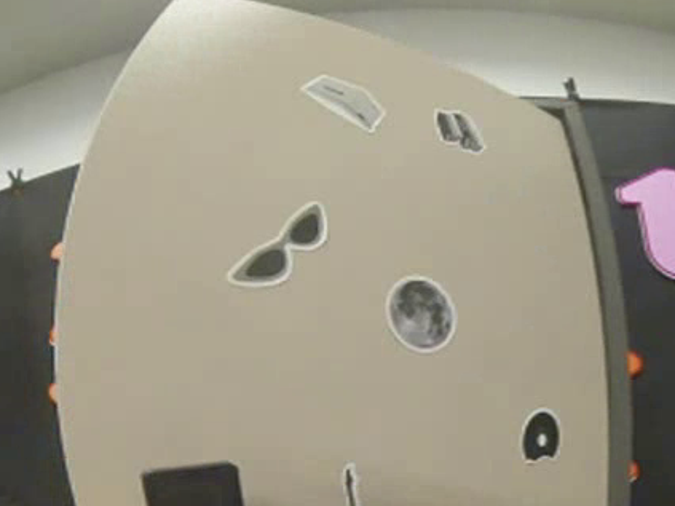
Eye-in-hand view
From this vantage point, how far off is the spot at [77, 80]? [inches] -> I'd say 73.0 in.
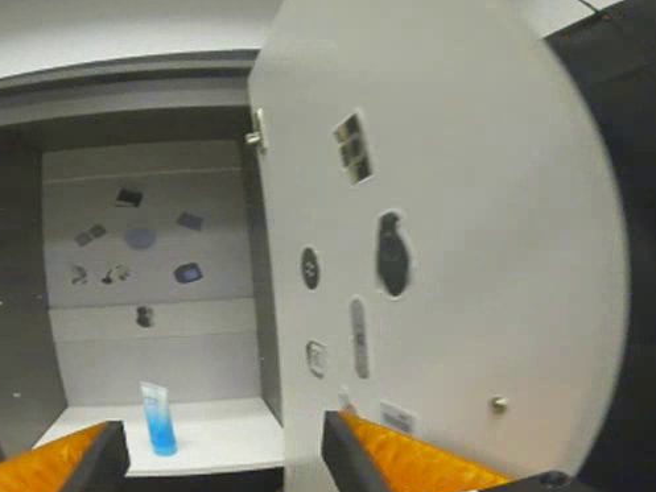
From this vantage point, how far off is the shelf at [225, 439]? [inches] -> I'd say 23.3 in.
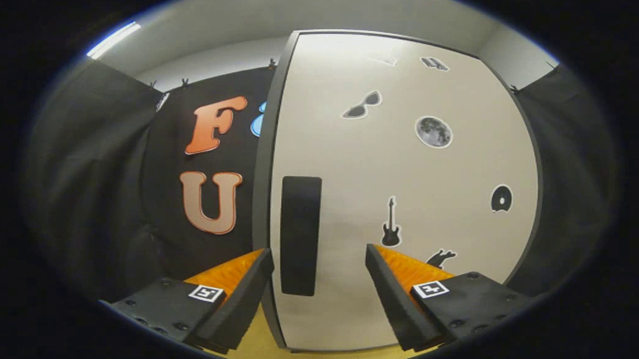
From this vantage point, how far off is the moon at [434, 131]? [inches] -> I'd say 7.5 in.
